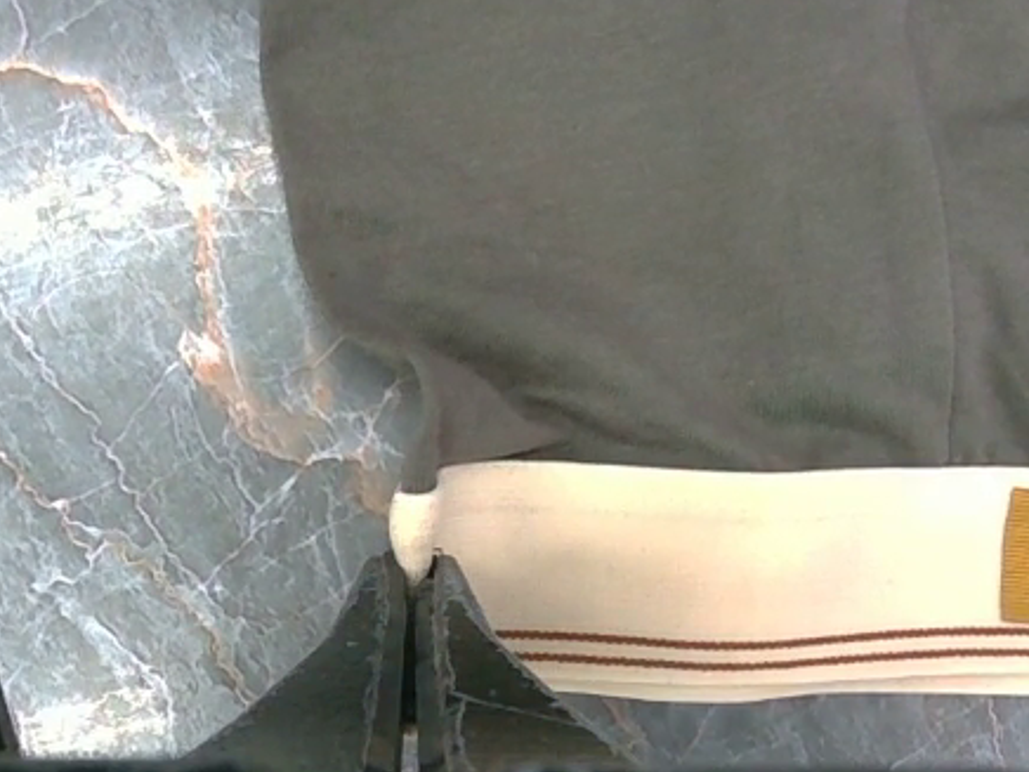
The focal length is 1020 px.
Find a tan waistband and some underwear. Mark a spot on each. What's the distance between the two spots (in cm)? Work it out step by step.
Tan waistband: at (683, 586), depth ≈ 16.4 cm
Underwear: at (864, 216), depth ≈ 16.5 cm
Gap across the image ≈ 6.7 cm
Depth gap = 16.5 − 16.4 = 0.1 cm
Straight-line distance = √(gap across the image² + depth gap²) = √(6.7² + 0.1²) = 6.7 cm
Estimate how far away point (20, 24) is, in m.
0.15
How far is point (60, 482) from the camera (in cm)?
15.5
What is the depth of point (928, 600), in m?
0.17
